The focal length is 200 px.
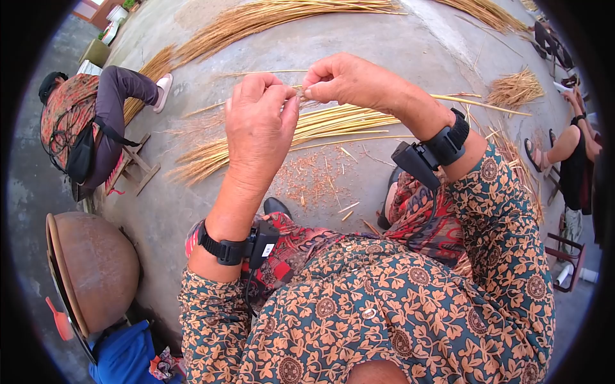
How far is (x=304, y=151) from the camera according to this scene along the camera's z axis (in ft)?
2.259

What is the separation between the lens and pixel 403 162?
0.213 m

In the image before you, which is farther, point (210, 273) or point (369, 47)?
point (369, 47)

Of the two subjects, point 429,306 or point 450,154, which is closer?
point 429,306

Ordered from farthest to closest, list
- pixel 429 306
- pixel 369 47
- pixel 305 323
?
pixel 369 47 > pixel 305 323 > pixel 429 306

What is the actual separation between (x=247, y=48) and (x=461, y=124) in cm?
93.0

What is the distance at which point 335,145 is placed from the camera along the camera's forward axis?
675mm

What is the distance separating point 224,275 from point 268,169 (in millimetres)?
147

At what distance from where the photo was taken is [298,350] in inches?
6.12

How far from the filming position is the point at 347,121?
64.6 centimetres

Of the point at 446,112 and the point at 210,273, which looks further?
the point at 210,273

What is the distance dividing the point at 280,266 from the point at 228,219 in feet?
0.626

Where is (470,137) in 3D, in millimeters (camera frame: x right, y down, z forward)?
(174, -66, 148)

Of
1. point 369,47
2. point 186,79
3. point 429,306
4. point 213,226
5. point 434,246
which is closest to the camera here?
point 429,306

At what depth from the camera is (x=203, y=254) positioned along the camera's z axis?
21.6 centimetres

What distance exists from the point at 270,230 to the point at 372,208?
1.632 ft

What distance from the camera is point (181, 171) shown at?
27.82 inches

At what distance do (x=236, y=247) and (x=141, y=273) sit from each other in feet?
3.996

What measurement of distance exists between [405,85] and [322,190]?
0.543 m

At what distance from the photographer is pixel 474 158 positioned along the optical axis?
0.153 m

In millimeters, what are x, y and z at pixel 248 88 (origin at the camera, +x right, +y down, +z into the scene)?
(-60, -114, 173)

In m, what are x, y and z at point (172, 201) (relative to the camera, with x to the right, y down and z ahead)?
(-0.641, 0.007, 0.786)

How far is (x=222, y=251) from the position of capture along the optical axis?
0.215m
